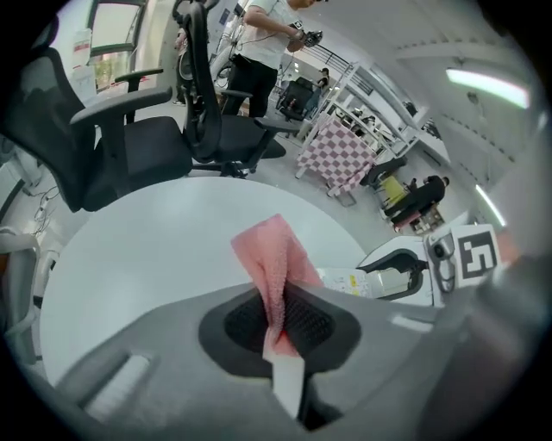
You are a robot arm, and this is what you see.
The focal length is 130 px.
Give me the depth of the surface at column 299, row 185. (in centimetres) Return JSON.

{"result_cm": 149.6}

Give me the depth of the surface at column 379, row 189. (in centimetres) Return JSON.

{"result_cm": 269.6}

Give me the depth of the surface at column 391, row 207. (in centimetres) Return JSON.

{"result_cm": 215.3}

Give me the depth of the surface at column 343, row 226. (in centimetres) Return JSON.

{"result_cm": 148.3}

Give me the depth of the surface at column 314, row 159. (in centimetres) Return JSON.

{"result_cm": 125.9}

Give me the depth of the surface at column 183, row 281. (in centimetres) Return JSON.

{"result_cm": 9.7}

